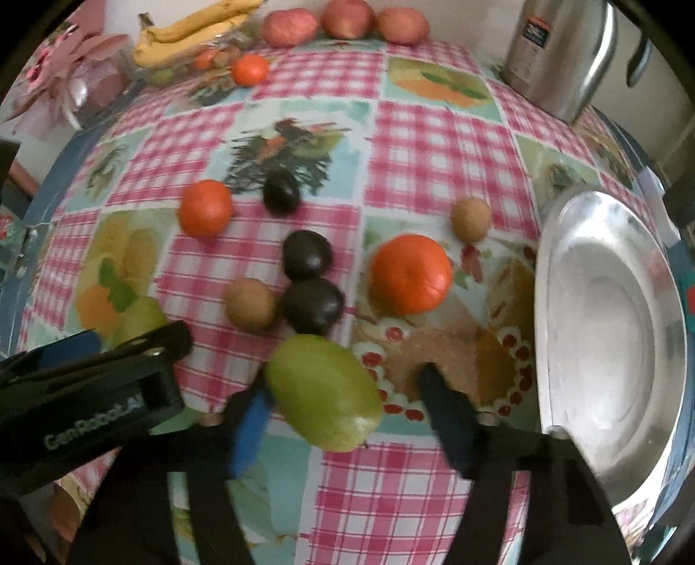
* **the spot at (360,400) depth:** 3.6 in
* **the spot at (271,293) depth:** 4.8 in
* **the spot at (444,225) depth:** 5.7 in
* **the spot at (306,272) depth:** 4.9 in
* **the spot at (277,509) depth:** 4.0 in
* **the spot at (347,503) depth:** 4.1 in
